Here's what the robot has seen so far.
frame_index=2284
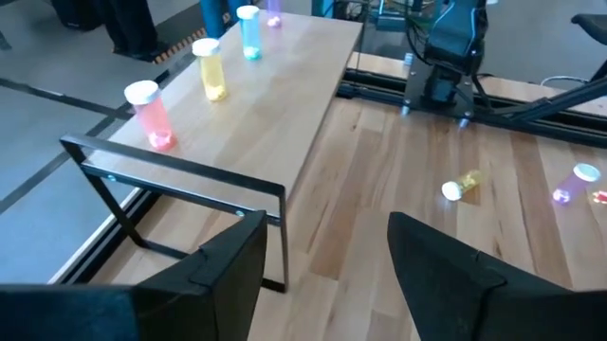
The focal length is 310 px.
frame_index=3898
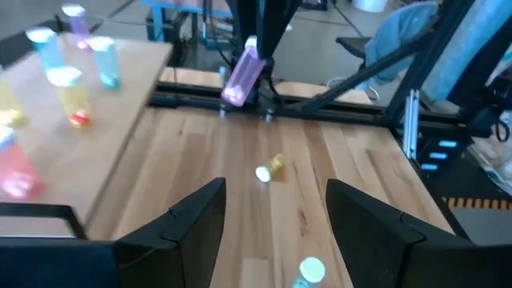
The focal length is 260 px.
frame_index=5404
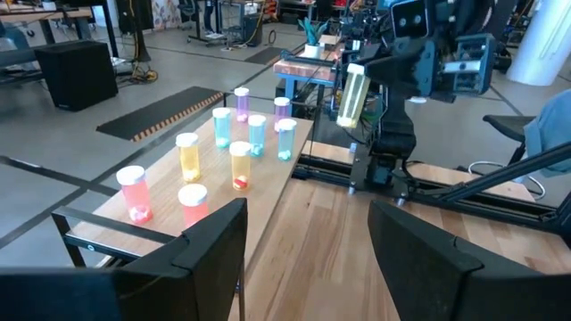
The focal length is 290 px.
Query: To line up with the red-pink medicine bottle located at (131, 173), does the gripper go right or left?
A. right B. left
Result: B
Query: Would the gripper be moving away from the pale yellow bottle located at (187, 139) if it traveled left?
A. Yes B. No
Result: B
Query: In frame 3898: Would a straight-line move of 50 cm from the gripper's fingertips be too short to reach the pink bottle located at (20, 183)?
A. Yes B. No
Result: B
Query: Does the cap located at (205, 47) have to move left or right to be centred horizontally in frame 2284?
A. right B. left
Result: A
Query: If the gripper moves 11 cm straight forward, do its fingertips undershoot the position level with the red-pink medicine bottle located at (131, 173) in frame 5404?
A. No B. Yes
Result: B
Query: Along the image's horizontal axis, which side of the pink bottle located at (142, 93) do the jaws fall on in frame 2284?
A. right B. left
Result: A
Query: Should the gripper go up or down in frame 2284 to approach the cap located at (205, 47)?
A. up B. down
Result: A
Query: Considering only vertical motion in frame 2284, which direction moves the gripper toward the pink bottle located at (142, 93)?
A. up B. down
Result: A
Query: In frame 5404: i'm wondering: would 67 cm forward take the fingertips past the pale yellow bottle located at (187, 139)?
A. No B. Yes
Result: B
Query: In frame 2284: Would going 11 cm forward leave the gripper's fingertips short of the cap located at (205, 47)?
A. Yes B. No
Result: A
